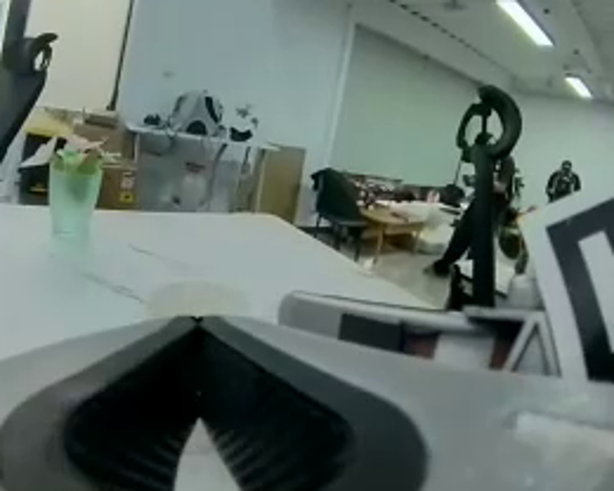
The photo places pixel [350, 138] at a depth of 3.88 metres.
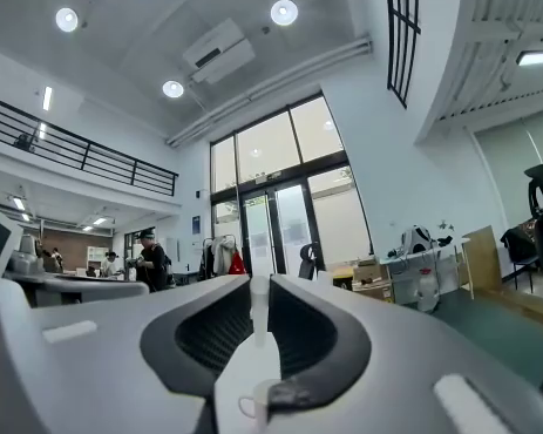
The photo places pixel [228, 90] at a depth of 3.83 metres.
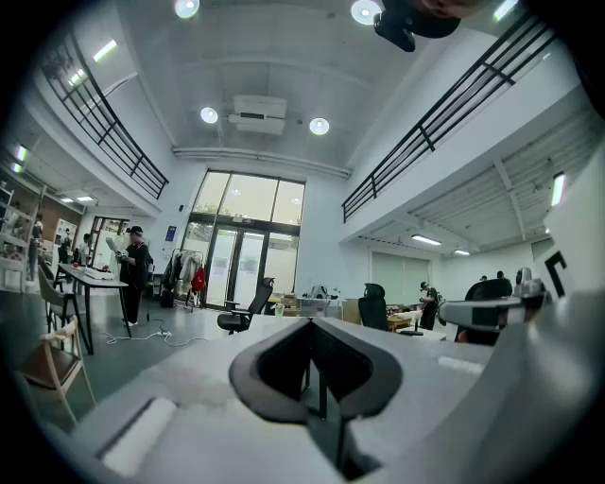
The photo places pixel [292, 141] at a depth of 3.84 metres.
